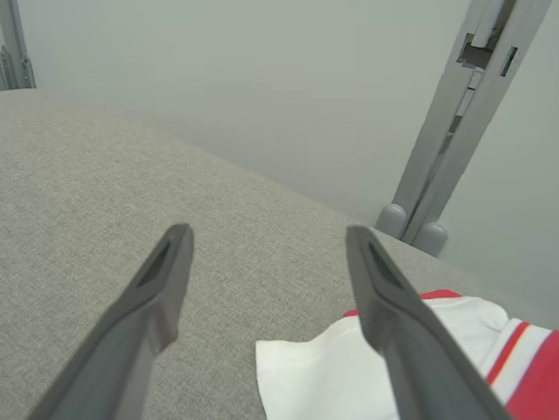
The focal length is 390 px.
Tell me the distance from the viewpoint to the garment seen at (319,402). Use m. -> 0.194 meters from the camera.
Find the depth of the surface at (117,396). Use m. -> I'd estimate 0.063 meters.
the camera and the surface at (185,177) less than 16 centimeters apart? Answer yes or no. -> No
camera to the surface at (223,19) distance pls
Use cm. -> 62.7 centimeters from the camera.
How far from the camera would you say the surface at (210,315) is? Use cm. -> Estimated at 23.7 centimeters.
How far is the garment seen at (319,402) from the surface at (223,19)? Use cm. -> About 60.6 centimeters apart.
